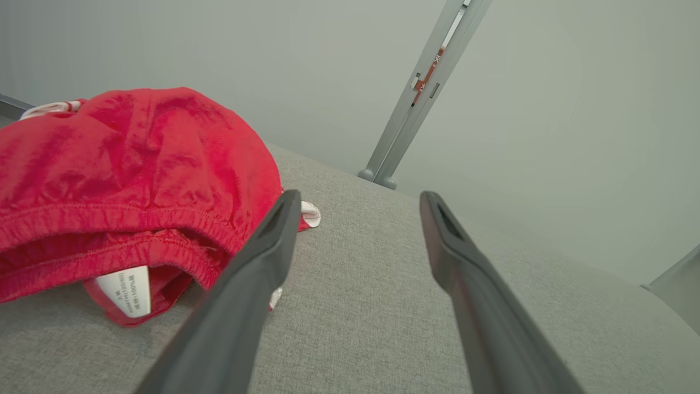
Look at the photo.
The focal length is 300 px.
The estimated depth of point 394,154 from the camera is 74 cm.
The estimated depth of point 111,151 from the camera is 18 cm.
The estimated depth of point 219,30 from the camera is 60 cm.
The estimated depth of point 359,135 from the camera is 71 cm.
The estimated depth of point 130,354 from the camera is 17 cm.
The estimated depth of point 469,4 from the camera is 56 cm.
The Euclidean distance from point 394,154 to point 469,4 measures 35 cm.
